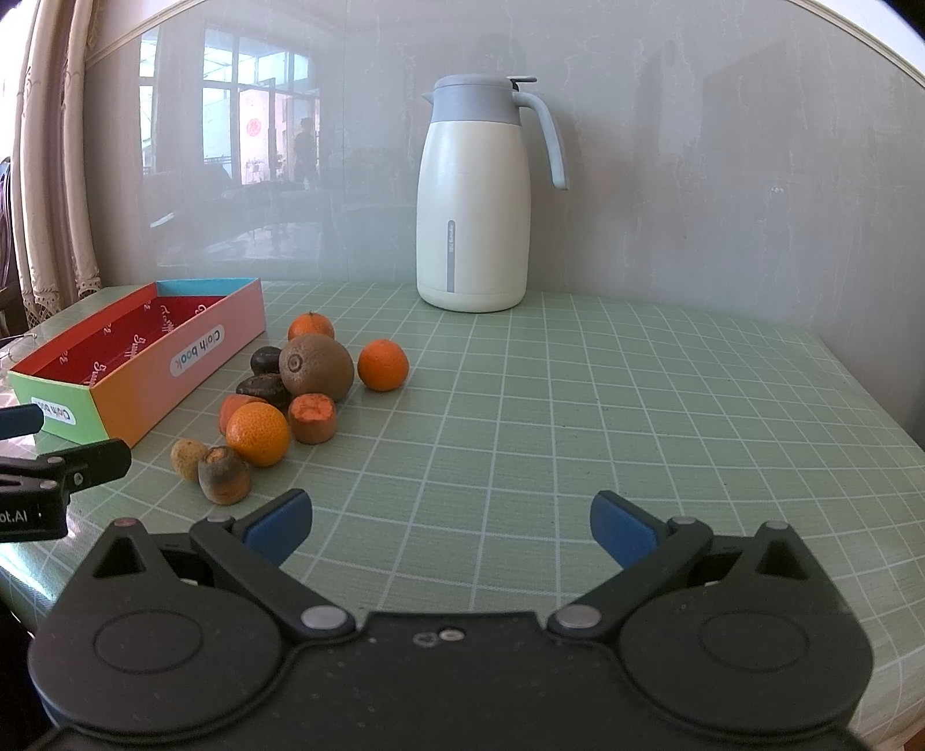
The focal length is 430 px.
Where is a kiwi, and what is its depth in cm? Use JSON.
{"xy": [316, 363], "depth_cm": 27.1}
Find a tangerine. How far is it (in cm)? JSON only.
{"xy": [258, 428], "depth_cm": 22.7}
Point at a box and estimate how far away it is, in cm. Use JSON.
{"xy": [107, 379], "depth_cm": 21.8}
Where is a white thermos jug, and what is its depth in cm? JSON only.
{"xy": [473, 186], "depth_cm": 40.3}
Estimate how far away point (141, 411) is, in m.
0.26
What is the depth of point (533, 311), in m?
0.48
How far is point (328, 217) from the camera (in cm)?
56.9
